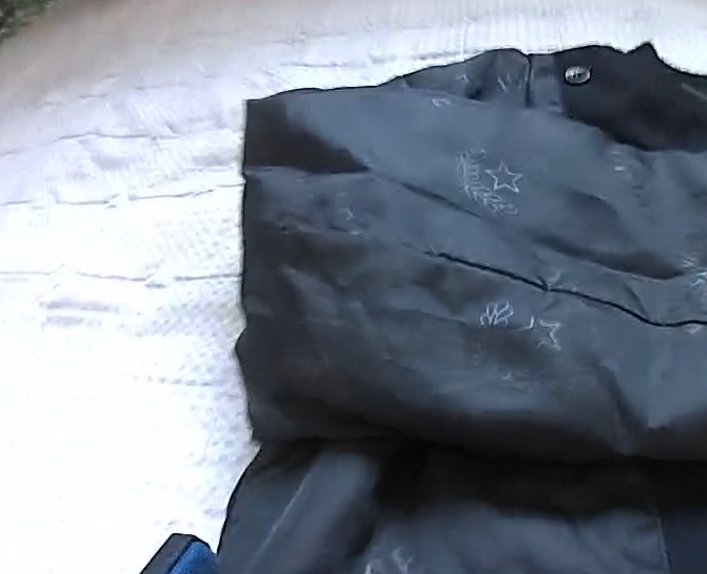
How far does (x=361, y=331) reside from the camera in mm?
205

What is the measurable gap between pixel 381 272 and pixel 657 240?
113 mm

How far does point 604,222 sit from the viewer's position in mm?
238

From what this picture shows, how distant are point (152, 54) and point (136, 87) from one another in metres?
0.063

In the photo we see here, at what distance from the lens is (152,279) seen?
0.344m

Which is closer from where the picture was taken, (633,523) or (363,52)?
(633,523)

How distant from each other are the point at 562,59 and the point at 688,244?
171 mm

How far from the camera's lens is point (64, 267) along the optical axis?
369mm

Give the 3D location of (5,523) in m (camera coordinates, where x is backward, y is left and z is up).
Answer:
(-0.244, 0.160, -0.097)

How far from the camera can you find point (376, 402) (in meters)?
0.196

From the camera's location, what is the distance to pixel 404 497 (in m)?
0.192

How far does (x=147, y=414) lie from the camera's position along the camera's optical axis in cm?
27.5

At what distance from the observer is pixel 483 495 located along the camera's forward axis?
18.5cm

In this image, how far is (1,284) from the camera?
1.220ft

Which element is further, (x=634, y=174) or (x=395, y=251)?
(x=634, y=174)

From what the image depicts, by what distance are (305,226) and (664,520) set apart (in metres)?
0.159

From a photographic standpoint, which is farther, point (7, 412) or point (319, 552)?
point (7, 412)

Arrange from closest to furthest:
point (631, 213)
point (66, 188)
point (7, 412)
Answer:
point (631, 213), point (7, 412), point (66, 188)

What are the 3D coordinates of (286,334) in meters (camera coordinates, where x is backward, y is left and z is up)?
(-0.216, 0.023, -0.016)

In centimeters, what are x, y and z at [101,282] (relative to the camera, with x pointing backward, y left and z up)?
(-35.2, 14.6, 0.6)

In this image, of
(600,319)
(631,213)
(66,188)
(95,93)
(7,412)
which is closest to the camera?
(600,319)

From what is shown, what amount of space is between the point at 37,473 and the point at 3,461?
2.6 centimetres

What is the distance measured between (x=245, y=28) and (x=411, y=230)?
416 millimetres
